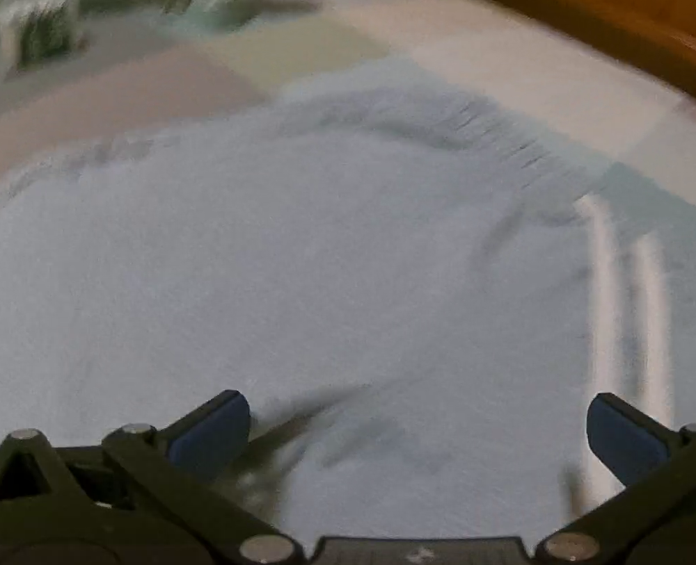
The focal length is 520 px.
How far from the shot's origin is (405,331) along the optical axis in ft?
0.704

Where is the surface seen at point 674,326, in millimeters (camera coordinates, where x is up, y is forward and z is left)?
(-24, 231, -169)

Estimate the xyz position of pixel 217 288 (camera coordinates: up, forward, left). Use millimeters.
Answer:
(-3, 228, 59)

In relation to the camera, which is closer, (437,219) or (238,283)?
(238,283)

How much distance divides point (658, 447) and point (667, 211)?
30.2 centimetres

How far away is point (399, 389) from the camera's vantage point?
7.45 inches

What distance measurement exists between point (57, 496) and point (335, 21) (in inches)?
21.69

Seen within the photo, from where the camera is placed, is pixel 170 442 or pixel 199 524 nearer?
pixel 199 524

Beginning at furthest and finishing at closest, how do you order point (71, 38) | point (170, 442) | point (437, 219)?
point (71, 38) → point (437, 219) → point (170, 442)

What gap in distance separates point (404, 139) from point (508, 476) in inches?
9.06

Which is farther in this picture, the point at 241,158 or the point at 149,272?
the point at 241,158

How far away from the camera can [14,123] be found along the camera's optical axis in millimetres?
321

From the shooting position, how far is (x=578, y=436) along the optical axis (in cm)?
18.6

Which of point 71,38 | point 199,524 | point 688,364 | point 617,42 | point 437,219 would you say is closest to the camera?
point 199,524

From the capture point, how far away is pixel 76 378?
0.194 m

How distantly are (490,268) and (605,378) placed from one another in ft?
0.258

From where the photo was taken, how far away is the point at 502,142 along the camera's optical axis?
0.332 m

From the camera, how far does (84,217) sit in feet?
0.810

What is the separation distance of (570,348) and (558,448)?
0.175 ft

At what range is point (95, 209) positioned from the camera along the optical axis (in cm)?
25.1

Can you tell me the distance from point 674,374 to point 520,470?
0.342ft

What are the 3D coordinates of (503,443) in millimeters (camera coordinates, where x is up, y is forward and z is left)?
(-61, 182, -57)

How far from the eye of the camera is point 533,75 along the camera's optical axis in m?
0.479
